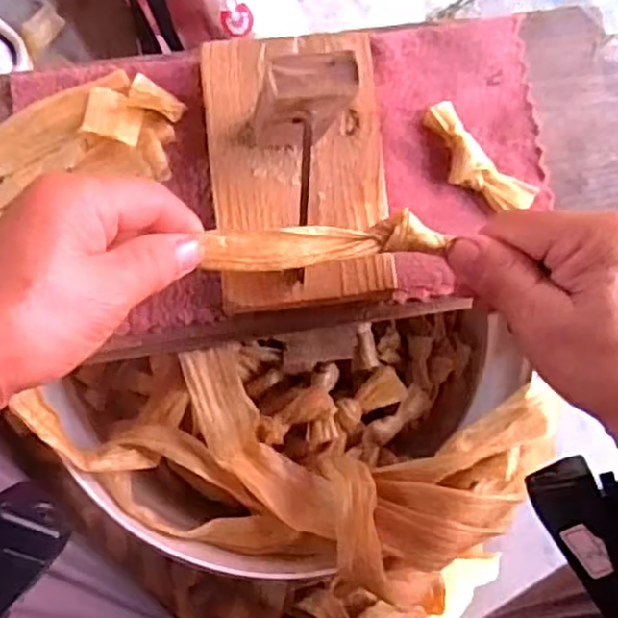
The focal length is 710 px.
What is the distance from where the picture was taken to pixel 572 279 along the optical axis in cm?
29.4

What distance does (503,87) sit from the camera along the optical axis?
0.403m

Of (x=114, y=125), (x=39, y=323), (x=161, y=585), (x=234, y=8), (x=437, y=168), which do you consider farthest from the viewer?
(x=234, y=8)

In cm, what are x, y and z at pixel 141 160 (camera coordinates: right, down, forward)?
(-8.8, -7.8, 36.9)

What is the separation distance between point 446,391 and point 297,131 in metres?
0.217

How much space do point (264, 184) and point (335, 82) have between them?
0.341 feet

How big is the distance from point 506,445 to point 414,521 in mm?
66

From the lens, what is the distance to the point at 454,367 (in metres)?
0.486

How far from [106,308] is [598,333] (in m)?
0.188

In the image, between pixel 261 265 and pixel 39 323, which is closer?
pixel 39 323

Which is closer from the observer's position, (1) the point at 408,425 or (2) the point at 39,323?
(2) the point at 39,323

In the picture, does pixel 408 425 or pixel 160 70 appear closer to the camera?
pixel 160 70

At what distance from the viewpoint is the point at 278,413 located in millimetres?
456

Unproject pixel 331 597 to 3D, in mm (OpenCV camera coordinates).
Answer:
(14, 184, 446)

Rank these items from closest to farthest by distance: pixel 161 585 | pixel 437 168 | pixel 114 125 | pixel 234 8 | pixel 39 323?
pixel 39 323 → pixel 114 125 → pixel 437 168 → pixel 161 585 → pixel 234 8

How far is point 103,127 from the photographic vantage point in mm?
355

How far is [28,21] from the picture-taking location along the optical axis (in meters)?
0.686

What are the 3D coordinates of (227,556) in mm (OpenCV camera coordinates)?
(-47, 144, 401)

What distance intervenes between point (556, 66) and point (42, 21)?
0.510 m

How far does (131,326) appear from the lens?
369 mm

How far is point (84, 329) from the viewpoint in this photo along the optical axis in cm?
25.3

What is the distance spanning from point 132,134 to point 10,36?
0.341 metres

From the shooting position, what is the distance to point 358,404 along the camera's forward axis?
0.461 metres
